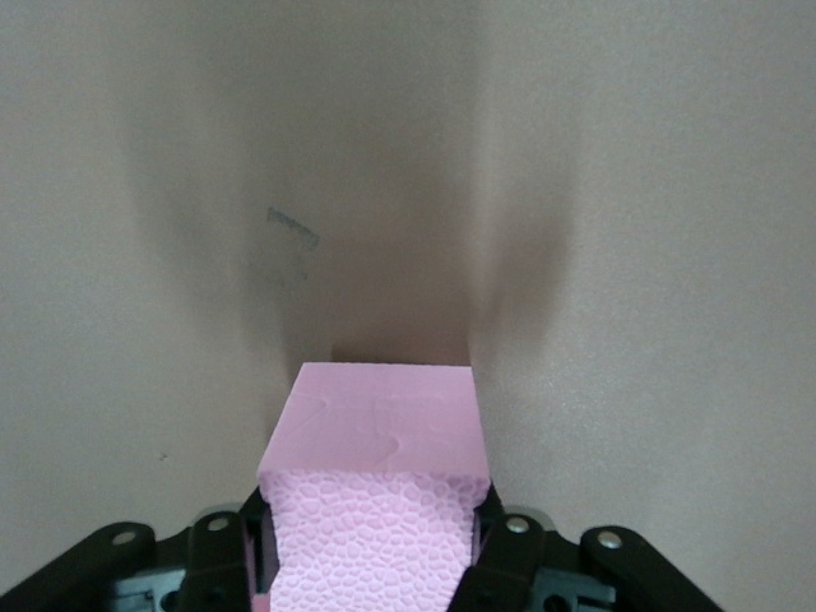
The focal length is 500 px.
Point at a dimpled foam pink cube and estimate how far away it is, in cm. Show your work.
Location: (375, 477)
Endpoints: (260, 487), (487, 487)
Size in the image = 487 − 260 = 227 px
True size ≈ 5.7 cm
Distance = focal length × true size / size in the image = 500 × 5.7 / 227 = 12.6 cm
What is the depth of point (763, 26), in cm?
13.0
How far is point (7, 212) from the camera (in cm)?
18.1
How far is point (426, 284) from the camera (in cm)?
16.8
